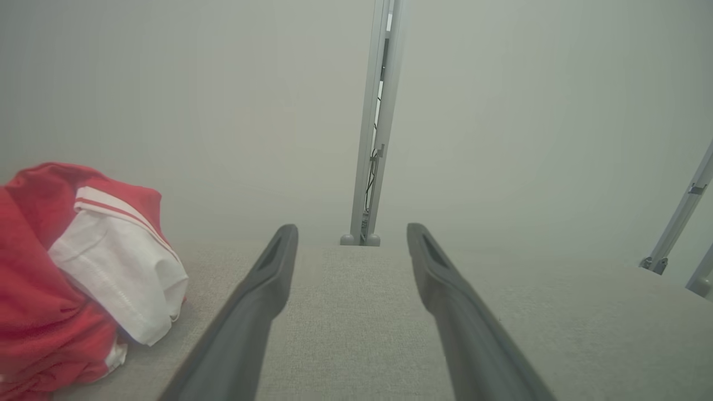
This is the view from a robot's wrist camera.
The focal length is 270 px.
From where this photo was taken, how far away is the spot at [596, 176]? ~75.9 centimetres
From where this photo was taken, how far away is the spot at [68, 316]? ~18.6 centimetres
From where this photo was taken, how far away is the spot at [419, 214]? ~78.5 centimetres
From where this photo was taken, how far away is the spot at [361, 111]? ~65.6 centimetres
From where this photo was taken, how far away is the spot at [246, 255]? ~40.9 centimetres
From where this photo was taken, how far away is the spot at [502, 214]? ~79.6 centimetres
